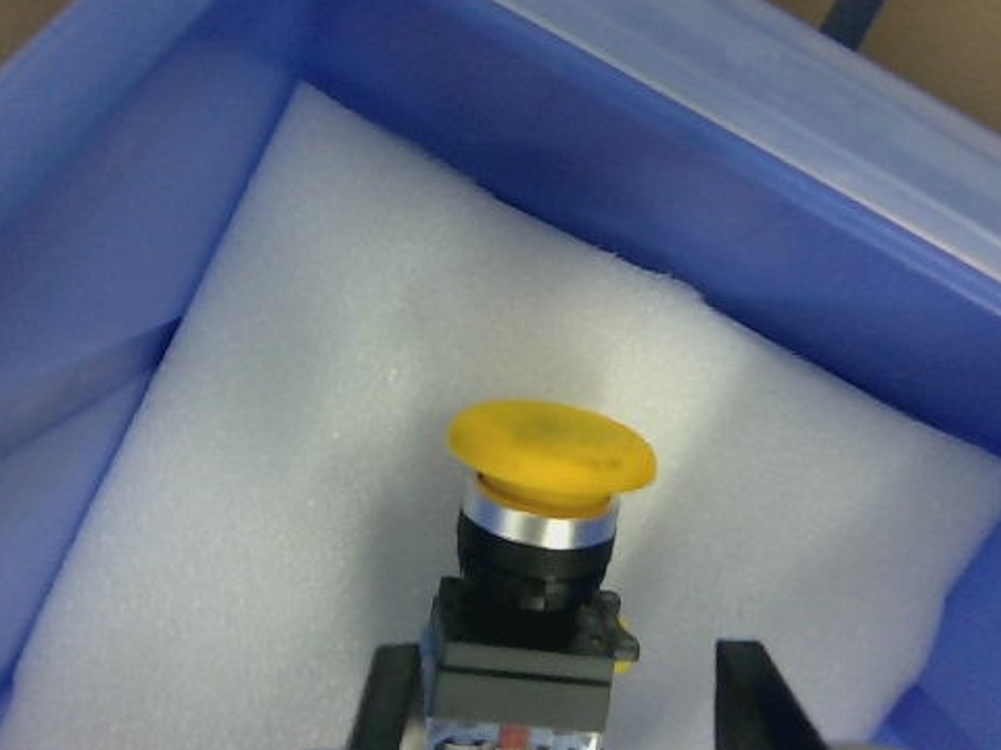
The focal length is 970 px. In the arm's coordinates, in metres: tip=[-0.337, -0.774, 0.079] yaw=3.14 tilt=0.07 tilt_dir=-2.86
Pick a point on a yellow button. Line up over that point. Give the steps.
Yellow button: at (554, 460)
Going straight down, the gripper lands at: (558, 670)
Gap right in the image ≈ 0.001 m
Gap up in the image ≈ 0.037 m
Image right, in the arm's axes = (cos(yaw), sin(yaw)) = (cos(3.14), sin(3.14)) = (-1.000, 0.002)
Image up, in the arm's axes = (-sin(yaw), cos(yaw)) = (-0.002, -1.000)
Move = gap right × image right + gap up × image up = 0.001 × (-1.000, 0.002) + 0.037 × (-0.002, -1.000) = (-0.001, -0.037) m
Goal = tip + move = (-0.337, -0.774) + (-0.001, -0.037) = (-0.338, -0.811) m
Distance to move = √((-0.001)² + (-0.037)²) = 0.037 m
Lined up already (within 0.02 m)? 0.037 ≥ 0.02, so no
